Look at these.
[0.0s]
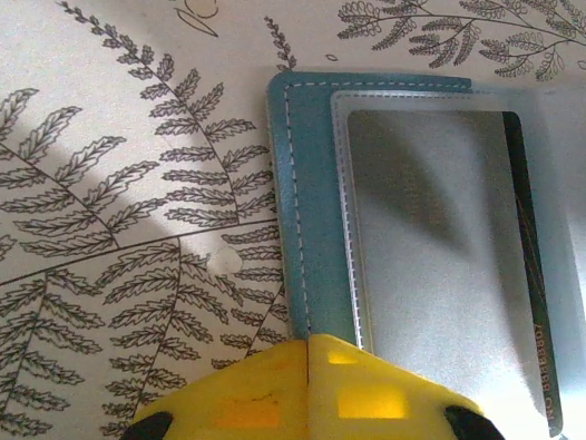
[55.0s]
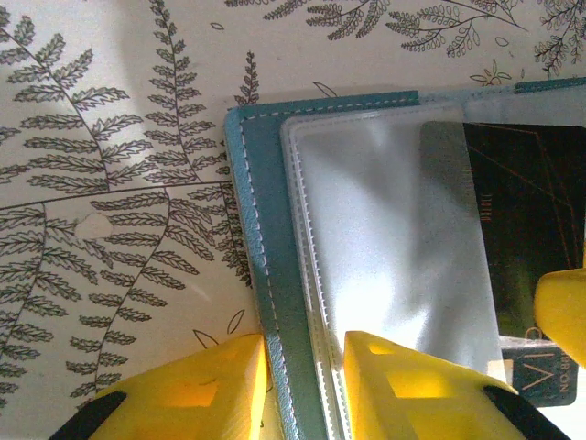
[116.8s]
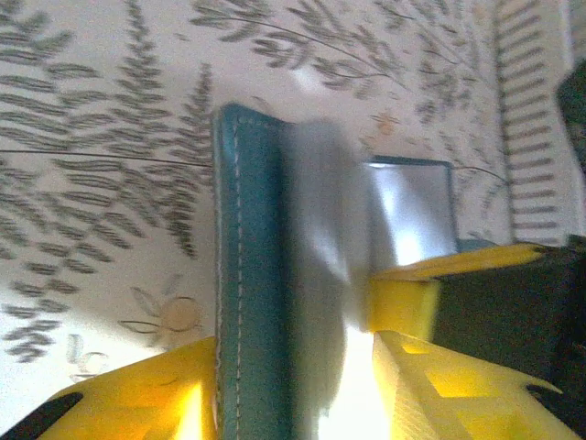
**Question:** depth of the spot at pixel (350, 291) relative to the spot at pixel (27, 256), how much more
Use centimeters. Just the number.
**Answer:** 4

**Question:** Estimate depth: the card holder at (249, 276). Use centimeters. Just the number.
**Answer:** 10

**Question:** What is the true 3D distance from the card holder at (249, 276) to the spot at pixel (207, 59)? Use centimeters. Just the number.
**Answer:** 7

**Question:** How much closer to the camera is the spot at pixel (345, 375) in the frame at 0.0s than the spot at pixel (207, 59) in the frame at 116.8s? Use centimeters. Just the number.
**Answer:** 4

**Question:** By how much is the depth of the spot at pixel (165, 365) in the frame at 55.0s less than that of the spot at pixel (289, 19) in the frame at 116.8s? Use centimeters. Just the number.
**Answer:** 6

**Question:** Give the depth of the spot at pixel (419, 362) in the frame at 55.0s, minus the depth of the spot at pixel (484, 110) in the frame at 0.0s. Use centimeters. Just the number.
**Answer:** -4

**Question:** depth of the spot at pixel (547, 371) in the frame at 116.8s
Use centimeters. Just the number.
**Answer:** 10

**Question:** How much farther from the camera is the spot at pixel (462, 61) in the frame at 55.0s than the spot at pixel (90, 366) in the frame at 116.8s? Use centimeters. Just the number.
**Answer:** 3

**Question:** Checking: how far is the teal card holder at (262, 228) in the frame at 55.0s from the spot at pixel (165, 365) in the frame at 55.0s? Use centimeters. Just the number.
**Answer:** 4

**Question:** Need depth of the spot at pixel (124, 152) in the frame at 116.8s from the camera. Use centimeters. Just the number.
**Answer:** 10

